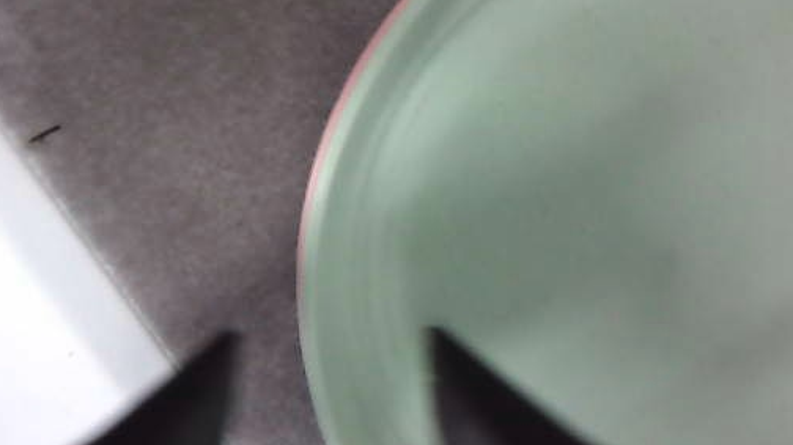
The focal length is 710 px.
Q1. how far forward must the claw go to be level with the green plate located at (601,170)
[mm] A rough figure will do.
A1. 81 millimetres

Q2. Gripper needs to face the green plate located at (601,170). What's the shift across and up/down? [mm] A rough figure will do.
A2. right by 74 millimetres / up by 4 millimetres

